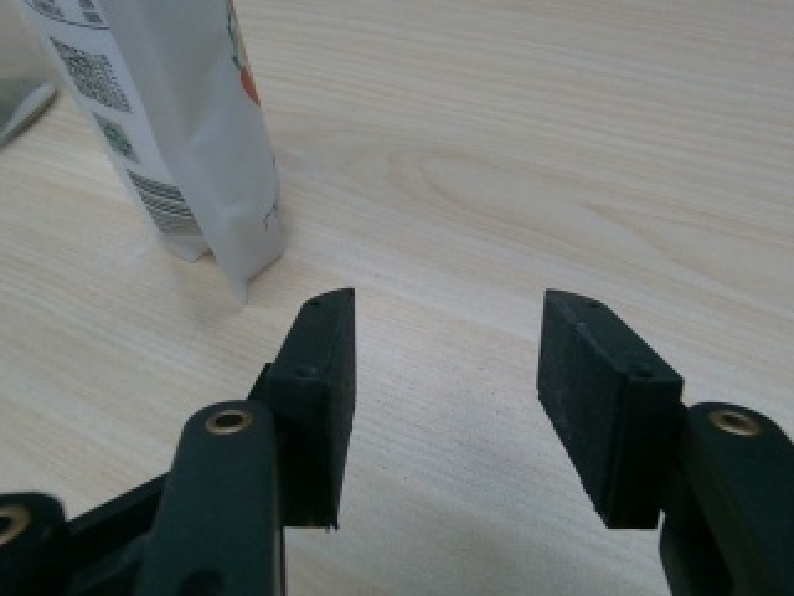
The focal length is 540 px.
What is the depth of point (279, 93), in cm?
26.0
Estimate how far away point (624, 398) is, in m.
0.070
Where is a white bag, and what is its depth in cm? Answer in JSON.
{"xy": [150, 55], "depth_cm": 11.7}
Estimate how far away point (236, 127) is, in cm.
14.6
